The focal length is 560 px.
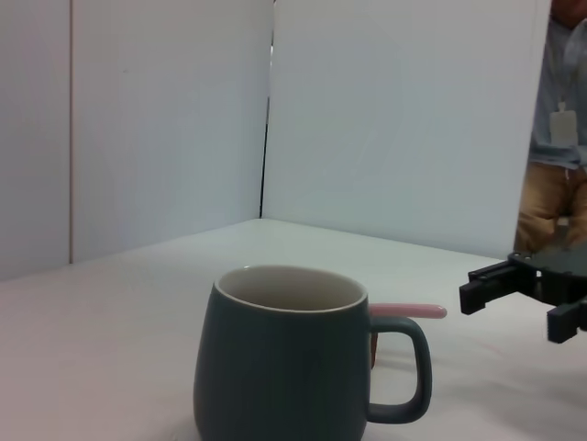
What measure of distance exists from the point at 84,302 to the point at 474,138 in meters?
0.571

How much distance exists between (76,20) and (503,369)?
503 mm

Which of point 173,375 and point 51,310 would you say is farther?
point 51,310

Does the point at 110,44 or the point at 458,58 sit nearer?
the point at 110,44

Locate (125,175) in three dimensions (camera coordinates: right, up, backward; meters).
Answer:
(-0.190, 0.055, -0.659)

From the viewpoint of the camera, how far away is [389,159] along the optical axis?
85.8 centimetres

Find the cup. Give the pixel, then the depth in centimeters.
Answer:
(291,357), 24.6 centimeters

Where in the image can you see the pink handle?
[407,312]

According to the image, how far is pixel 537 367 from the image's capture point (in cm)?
43.1

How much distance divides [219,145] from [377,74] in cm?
26.2

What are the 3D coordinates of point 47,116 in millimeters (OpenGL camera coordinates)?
(-234, 104, -549)

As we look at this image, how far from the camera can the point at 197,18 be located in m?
0.731

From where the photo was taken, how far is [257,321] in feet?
0.817

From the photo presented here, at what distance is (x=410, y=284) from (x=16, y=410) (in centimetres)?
42.8

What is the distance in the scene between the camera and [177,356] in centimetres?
40.4

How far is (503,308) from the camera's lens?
0.570m

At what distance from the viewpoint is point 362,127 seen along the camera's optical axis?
870 millimetres

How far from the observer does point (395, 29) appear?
0.828 meters

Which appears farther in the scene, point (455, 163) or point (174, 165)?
point (455, 163)
